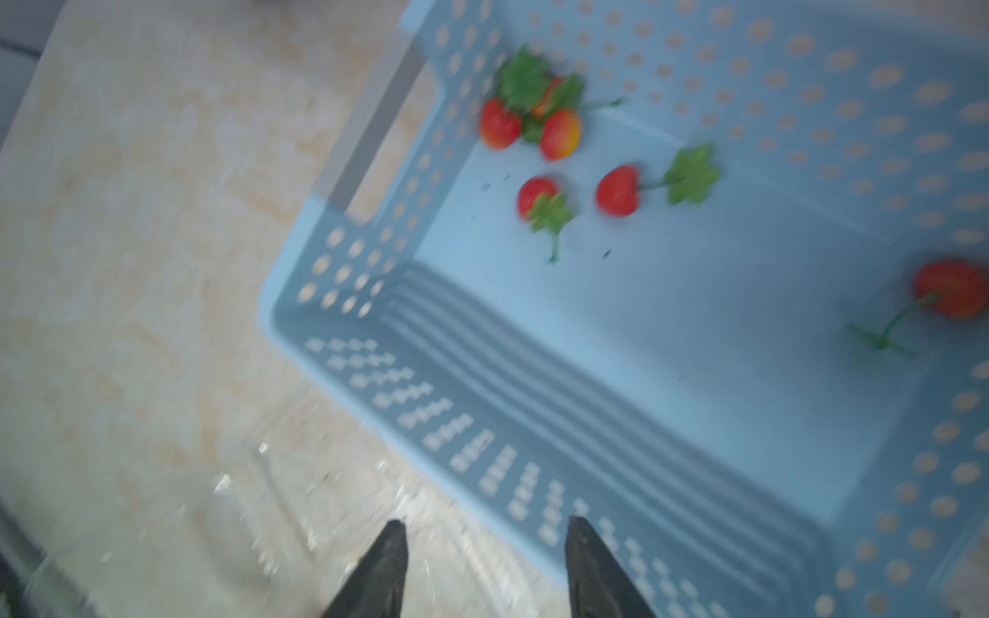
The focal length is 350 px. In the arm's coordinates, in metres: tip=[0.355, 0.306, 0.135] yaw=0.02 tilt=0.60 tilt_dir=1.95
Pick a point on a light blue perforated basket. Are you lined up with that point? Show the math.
Light blue perforated basket: pixel (650, 384)
Where the gripper would land if lowered vertically: (535, 433)
Offset right in the image ≈ 0.064 m
Offset up in the image ≈ 0.027 m
Image right, in the arm's axes = (cos(yaw), sin(yaw)) = (cos(0.02), sin(0.02)) = (1.000, 0.020)
Image up, in the arm's axes = (-sin(yaw), cos(yaw)) = (-0.020, 1.000)
Move = offset right × image right + offset up × image up = 0.064 × (1.000, 0.020) + 0.027 × (-0.020, 1.000) = (0.063, 0.028) m
Target = tip + move = (0.355, 0.306) + (0.063, 0.028) = (0.418, 0.334) m
Distance to move = √(0.063² + 0.028²) = 0.069 m
Lined up (within 0.02 m)? 0.069 ≥ 0.02, so no
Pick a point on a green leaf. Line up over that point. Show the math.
Green leaf: pixel (523, 75)
Where the gripper would land if lowered vertically: (535, 433)
Offset right in the image ≈ -0.002 m
Offset up in the image ≈ 0.187 m
Image right, in the arm's axes = (cos(yaw), sin(yaw)) = (cos(0.02), sin(0.02)) = (1.000, 0.020)
Image up, in the arm's axes = (-sin(yaw), cos(yaw)) = (-0.020, 1.000)
Move = offset right × image right + offset up × image up = -0.002 × (1.000, 0.020) + 0.187 × (-0.020, 1.000) = (-0.006, 0.187) m
Target = tip + move = (0.355, 0.306) + (-0.006, 0.187) = (0.349, 0.493) m
Distance to move = √((-0.006)² + 0.187²) = 0.187 m
Lined up to begin with (within 0.02 m)? 0.187 ≥ 0.02, so no
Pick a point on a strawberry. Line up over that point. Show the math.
Strawberry: pixel (499, 123)
Where the gripper would land if lowered vertically: (535, 433)
Offset right in the image ≈ -0.018 m
Offset up in the image ≈ 0.169 m
Image right, in the arm's axes = (cos(yaw), sin(yaw)) = (cos(0.02), sin(0.02)) = (1.000, 0.020)
Image up, in the arm's axes = (-sin(yaw), cos(yaw)) = (-0.020, 1.000)
Move = offset right × image right + offset up × image up = -0.018 × (1.000, 0.020) + 0.169 × (-0.020, 1.000) = (-0.021, 0.169) m
Target = tip + move = (0.355, 0.306) + (-0.021, 0.169) = (0.334, 0.475) m
Distance to move = √((-0.021)² + 0.169²) = 0.170 m
Lined up to begin with (within 0.02 m)? 0.170 ≥ 0.02, so no
